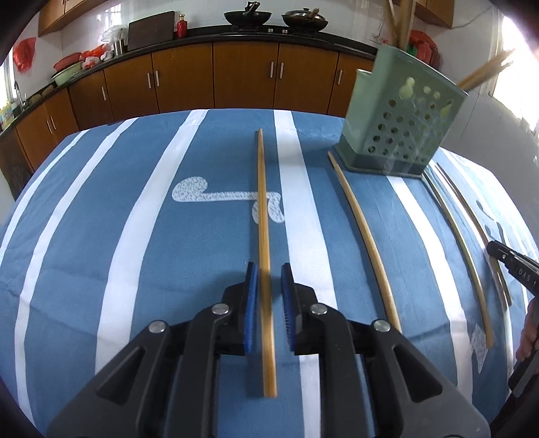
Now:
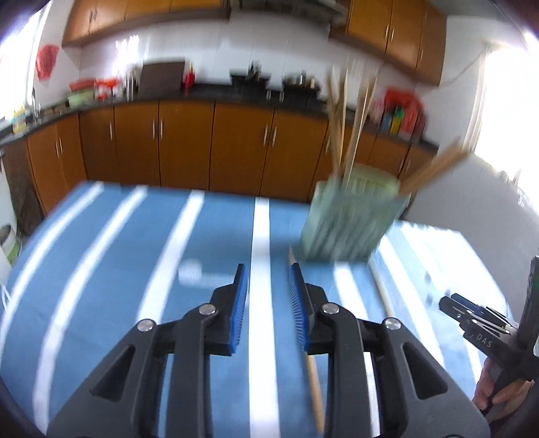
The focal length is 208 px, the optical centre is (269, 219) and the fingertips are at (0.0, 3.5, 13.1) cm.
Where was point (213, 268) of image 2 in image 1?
[224, 183]
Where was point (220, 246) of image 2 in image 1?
[232, 154]
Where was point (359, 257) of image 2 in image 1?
[413, 172]
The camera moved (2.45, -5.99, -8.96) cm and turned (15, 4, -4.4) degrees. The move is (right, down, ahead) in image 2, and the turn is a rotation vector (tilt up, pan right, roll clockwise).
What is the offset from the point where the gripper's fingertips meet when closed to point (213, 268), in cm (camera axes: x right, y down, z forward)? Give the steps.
In image 1: (224, 183)
Lens distortion: too large to triangulate
Estimated depth ≈ 28.1 cm
Right of the camera ≈ -7.8 cm
Down from the camera ≈ 6.9 cm
From the fingertips = (right, down, depth) - fingertips = (-7.8, 6.9, 28.1) - (0.0, 3.5, 13.1) = (-7.8, 3.4, 15.0) cm
Between the fingers? no
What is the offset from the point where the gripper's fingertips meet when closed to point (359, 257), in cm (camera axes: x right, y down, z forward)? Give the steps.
In image 1: (413, 172)
Lens distortion: too large to triangulate
Estimated depth ≈ 32.0 cm
Right of the camera ≈ 15.2 cm
Down from the camera ≈ 6.3 cm
From the fingertips = (right, down, depth) - fingertips = (15.2, 6.3, 32.0) - (0.0, 3.5, 13.1) = (15.2, 2.8, 18.9) cm
Between the fingers? no
